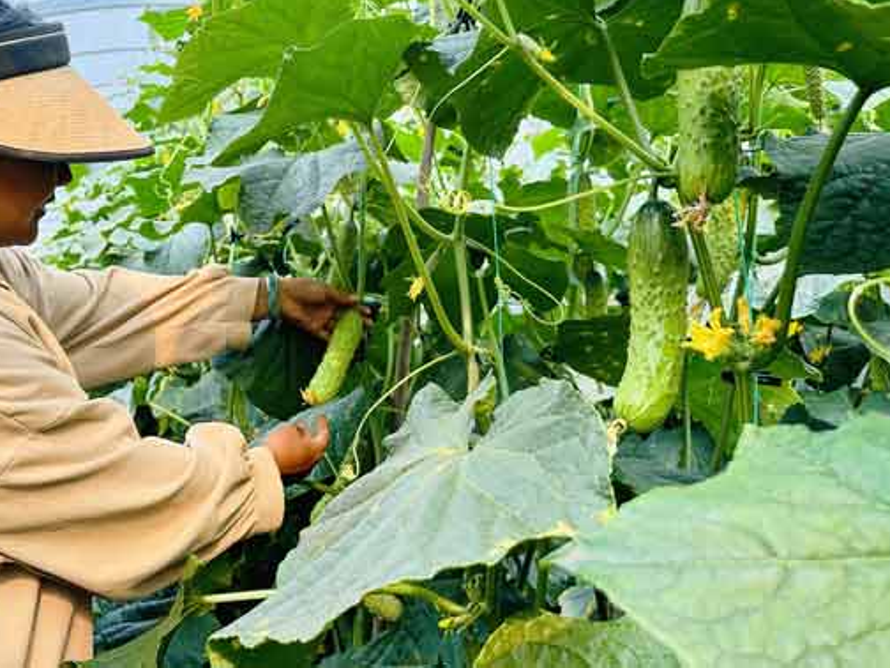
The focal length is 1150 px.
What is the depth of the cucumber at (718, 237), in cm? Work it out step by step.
Edges: (719, 203), (722, 286)
Actual span ≈ 6.0 cm
Span in pixels = sqrt((722 - 719)^2 + (286 - 203)^2) = 83 px
Depth = focal length * actual span / span in pixels = 1150 * 6.0 / 83 = 83.1 cm
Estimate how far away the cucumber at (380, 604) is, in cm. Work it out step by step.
Edges: (362, 604), (403, 604)
Actual span ≈ 3.4 cm
Span in pixels = 403 - 362 = 41 px
Depth = focal length * actual span / span in pixels = 1150 * 3.4 / 41 = 95.4 cm
